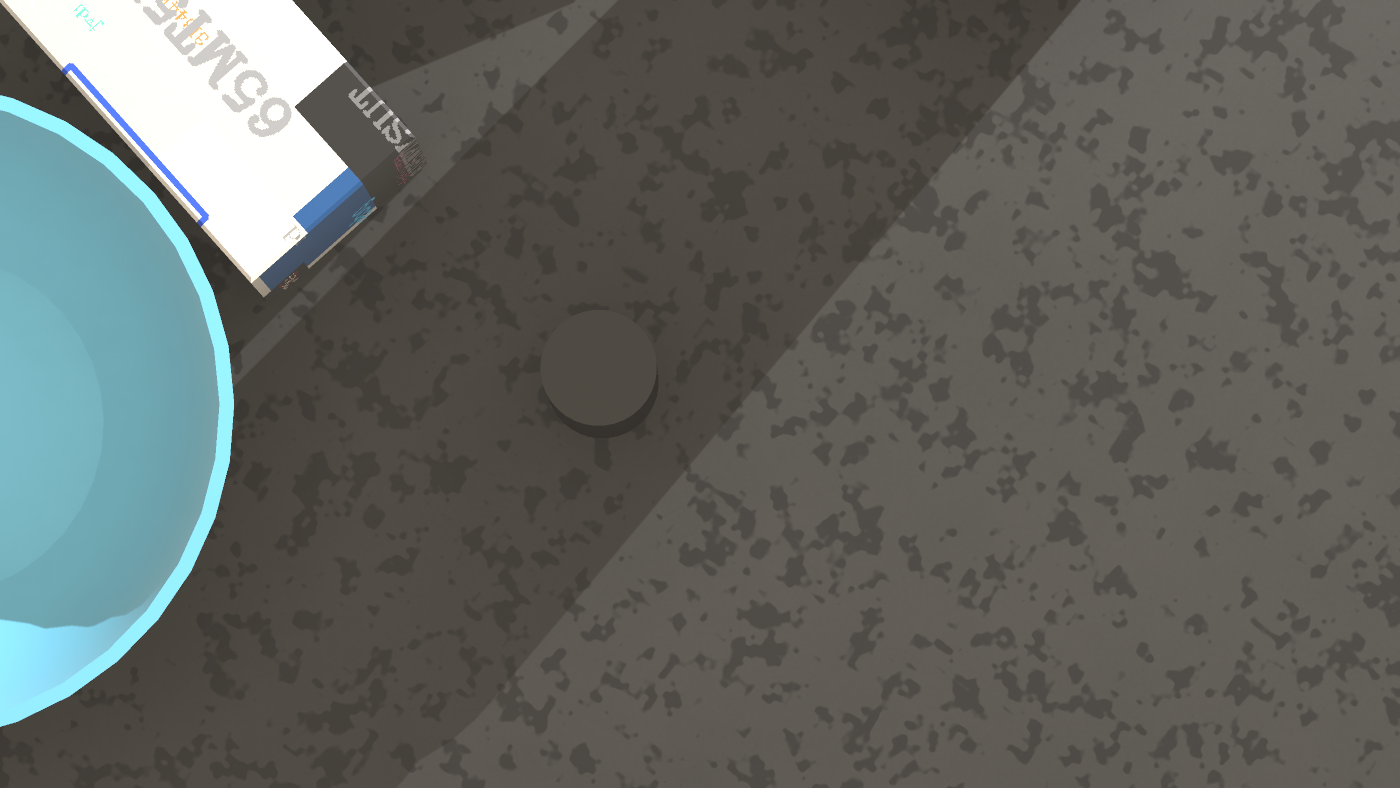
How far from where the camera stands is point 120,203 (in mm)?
911

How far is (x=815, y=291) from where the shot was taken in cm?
94.1

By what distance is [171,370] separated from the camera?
0.920 m

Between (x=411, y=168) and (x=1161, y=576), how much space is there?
0.181 metres

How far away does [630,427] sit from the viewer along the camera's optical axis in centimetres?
93.1

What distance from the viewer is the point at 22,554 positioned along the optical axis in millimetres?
932

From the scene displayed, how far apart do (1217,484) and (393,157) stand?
189 mm

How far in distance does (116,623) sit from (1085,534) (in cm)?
20.5

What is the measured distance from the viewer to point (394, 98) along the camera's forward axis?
94.5 centimetres

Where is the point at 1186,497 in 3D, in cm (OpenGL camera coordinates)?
(10.4, -2.2, -93.7)

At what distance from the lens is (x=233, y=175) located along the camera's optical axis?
35.61 inches

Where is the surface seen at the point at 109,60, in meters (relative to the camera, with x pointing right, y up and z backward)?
(-0.122, 0.069, -0.907)

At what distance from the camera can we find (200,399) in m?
0.910

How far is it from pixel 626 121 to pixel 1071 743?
16.3 centimetres

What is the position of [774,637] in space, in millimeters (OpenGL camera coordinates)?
(16, -52, -934)

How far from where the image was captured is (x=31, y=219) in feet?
3.047

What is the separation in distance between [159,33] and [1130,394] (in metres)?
0.219

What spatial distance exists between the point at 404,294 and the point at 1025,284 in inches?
5.23
